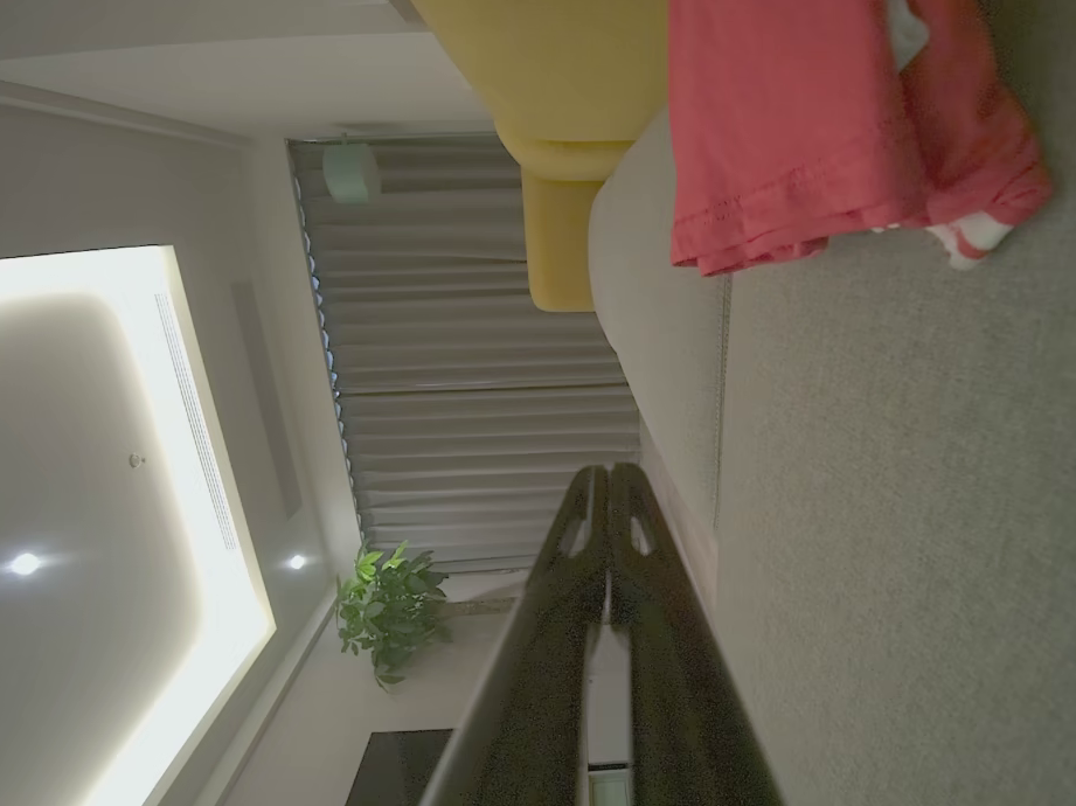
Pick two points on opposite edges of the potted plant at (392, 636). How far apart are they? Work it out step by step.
Physical size: about 80.3 cm
Edge pixels: (389, 551), (395, 684)
Size in pixels = sqrt((395 - 389)^2 + (684 - 551)^2) = 133 px
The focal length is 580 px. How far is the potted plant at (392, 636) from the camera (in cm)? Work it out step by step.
Depth = focal length * physical size / size in pixels = 580 * 80.3 / 133 = 350.2 cm
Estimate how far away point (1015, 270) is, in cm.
13.9
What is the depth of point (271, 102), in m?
2.312
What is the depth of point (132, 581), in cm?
257.7
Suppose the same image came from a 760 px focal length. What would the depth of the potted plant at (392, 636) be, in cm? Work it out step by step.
Depth = focal length * physical size / size in pixels = 760 * 80.3 / 133 = 458.9 cm
